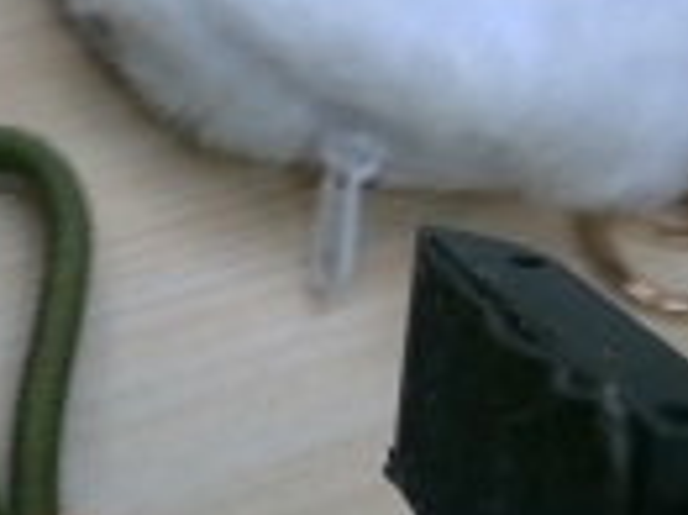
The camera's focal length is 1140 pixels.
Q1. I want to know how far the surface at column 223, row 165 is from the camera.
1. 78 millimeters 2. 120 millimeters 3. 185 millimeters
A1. 3

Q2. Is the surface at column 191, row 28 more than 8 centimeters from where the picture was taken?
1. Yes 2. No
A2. 1

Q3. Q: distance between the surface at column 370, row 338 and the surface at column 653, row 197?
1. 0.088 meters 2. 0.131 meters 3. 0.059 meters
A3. 3

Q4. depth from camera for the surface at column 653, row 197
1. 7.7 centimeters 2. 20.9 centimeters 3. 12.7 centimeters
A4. 2

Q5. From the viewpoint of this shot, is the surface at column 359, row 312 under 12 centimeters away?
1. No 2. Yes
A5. 1

